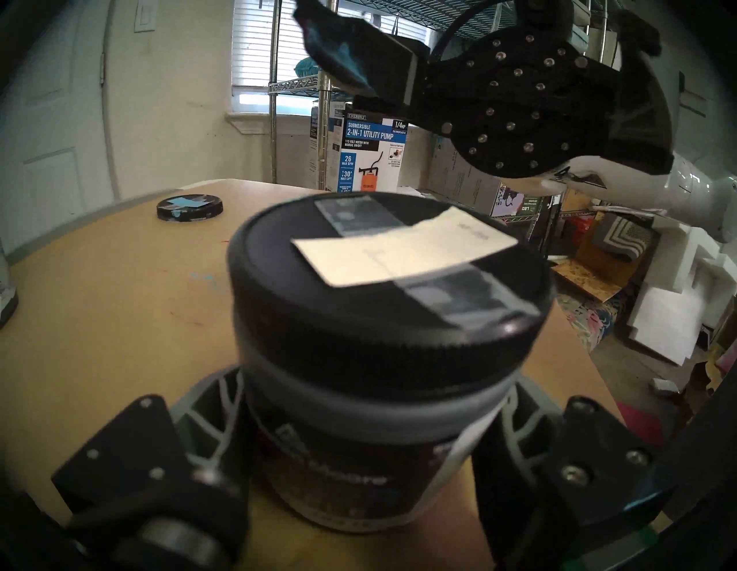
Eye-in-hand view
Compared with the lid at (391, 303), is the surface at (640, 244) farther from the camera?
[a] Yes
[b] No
a
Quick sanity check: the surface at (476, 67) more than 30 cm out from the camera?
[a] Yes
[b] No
b
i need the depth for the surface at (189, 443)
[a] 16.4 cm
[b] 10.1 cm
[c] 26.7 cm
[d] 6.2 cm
d
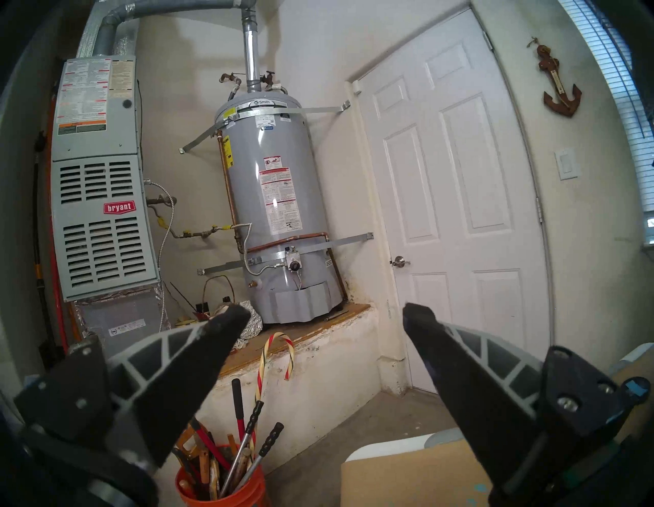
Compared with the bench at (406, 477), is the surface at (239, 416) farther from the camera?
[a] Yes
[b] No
a
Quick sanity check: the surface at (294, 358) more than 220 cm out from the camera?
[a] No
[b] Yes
a
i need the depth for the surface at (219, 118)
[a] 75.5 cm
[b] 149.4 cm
b
